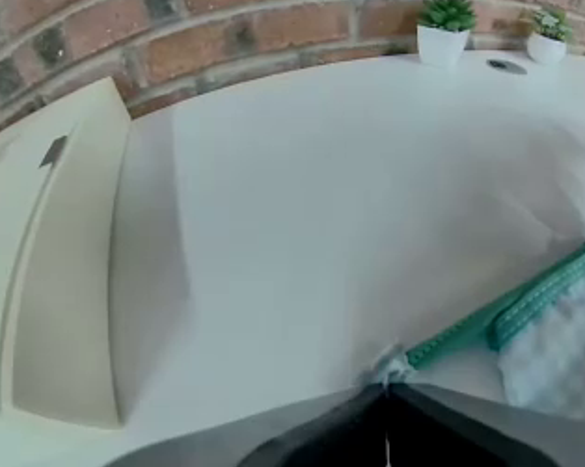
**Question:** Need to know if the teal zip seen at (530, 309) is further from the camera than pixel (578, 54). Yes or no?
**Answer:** no

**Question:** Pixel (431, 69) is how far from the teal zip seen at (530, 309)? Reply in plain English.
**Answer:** Straight line: 30.6 cm.

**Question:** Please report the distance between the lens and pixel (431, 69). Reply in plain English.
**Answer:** 28.3 cm from the camera.

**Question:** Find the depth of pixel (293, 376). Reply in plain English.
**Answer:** 11.5 cm from the camera.

